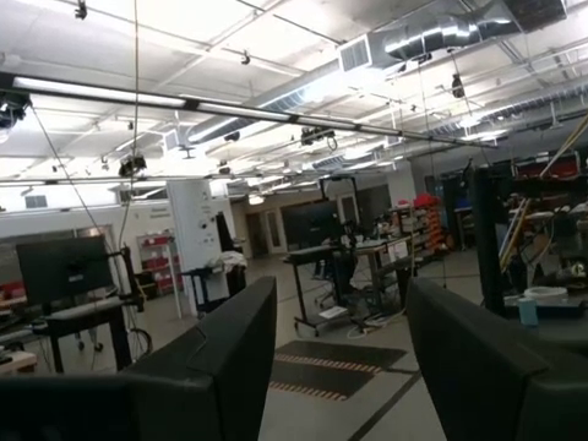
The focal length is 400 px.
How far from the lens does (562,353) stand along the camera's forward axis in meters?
0.063

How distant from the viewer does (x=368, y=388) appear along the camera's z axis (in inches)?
112.76

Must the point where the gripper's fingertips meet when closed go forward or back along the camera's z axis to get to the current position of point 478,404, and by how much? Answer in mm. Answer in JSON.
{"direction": "back", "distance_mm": 40}

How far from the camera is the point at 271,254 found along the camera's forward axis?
5648 mm

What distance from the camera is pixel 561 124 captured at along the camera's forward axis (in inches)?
199.02

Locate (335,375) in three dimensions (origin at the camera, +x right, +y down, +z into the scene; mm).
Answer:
(333, 1254, 3185)

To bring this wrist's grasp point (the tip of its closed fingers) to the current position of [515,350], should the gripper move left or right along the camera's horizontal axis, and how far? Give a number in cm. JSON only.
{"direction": "right", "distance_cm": 2.2}

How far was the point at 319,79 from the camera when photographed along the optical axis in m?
3.869

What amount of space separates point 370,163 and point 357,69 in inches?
84.99

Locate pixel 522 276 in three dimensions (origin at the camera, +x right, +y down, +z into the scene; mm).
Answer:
(718, 175, 1215)

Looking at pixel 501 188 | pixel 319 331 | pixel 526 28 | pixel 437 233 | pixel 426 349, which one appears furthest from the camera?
pixel 437 233

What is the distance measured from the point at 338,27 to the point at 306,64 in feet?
1.996

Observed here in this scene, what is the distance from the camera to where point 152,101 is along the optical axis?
2980 millimetres

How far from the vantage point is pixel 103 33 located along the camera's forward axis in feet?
10.154

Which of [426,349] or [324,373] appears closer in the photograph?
[426,349]

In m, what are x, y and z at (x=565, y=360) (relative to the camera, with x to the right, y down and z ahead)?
(0.043, 0.022, 0.060)

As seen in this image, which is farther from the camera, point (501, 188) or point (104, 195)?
point (104, 195)

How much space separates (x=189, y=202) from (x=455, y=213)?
356.2 cm

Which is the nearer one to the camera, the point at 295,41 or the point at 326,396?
the point at 326,396

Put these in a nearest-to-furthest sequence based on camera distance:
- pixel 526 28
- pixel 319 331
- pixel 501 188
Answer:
pixel 501 188, pixel 526 28, pixel 319 331

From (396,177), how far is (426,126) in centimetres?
78.1

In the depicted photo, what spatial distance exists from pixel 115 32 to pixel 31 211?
2879mm

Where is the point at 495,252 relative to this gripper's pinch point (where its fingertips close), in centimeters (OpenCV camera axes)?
(46.5, 5.7, 81.4)

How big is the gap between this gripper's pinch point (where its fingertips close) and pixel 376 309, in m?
4.554

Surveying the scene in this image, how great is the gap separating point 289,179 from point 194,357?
5.583m

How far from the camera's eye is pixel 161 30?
319.5 centimetres

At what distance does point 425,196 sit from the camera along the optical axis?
5.392m
